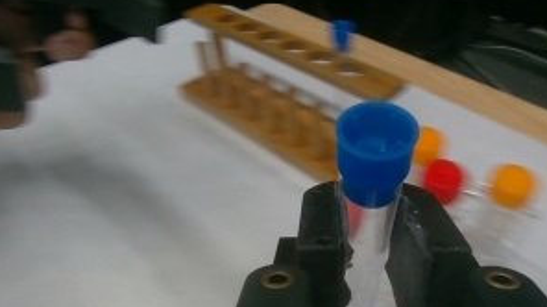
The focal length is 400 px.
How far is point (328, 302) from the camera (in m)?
0.08
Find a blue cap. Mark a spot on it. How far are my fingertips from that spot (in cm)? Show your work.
Where the fingertips would meet: at (357, 226), depth ≈ 11.2 cm
Blue cap: at (377, 128), depth ≈ 6.9 cm
Ahead = object depth − fingertip depth = 6.9 − 11.2 = -4.3 cm
Right of the fingertips ≈ 0.0 cm
Down from the fingertips ≈ -2.0 cm
Total distance = √(ahead² + right² + down²) = √((-4.3)² + 0.0² + (-2.0)²) = 4.7 cm
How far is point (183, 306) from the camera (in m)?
0.27
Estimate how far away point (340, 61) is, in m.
0.33
